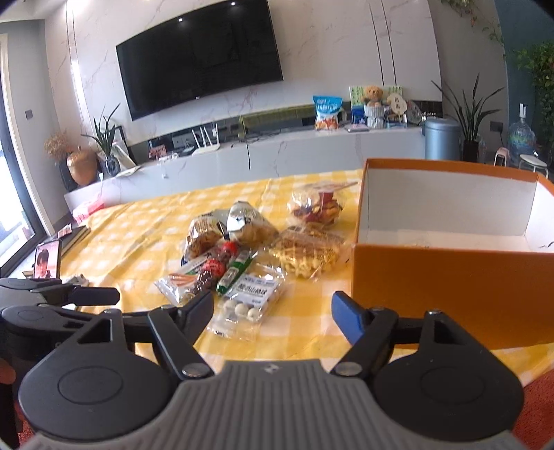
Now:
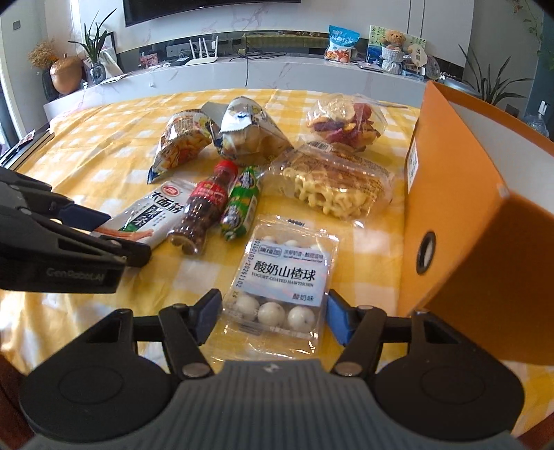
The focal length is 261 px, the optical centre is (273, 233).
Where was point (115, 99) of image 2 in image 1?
[133, 191]
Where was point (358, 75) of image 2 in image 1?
[347, 140]
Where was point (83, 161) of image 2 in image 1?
[126, 253]
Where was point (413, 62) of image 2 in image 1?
[394, 112]
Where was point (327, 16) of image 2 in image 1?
[310, 87]
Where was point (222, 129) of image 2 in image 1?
[228, 228]
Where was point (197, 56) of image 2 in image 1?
[202, 145]
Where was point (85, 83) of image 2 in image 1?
[101, 174]
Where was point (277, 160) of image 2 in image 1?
[267, 243]
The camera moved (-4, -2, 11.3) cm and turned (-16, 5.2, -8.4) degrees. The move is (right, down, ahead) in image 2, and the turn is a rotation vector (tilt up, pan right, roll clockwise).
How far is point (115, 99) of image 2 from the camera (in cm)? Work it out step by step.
In image 1: (133, 191)
Lens distortion: too large to triangulate
Estimated depth ≈ 146.0 cm
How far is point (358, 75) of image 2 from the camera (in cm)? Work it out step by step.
In image 1: (347, 140)
Lens distortion: too large to triangulate
Estimated depth ≈ 123.5 cm
